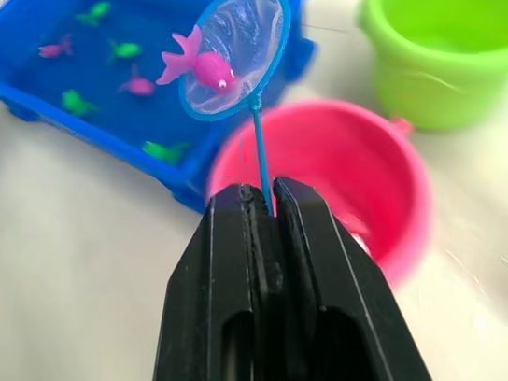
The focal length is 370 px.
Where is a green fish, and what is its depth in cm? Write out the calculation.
Position in the image: (100, 10)
Edge pixels: (83, 23), (110, 6)
Apparent span = sqrt((110 - 83)**2 + (23 - 6)**2) = 32 px
Real span ~ 3.8 cm
Distance from the camera = focal length * real span / apparent span = 370 * 3.8 / 32 = 43.9 cm
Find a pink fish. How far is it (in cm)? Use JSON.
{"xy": [51, 50], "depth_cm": 40.5}
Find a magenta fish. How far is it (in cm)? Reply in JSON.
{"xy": [141, 87], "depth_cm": 35.0}
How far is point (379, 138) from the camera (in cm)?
20.5
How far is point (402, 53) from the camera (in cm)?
21.6
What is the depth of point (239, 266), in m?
0.061
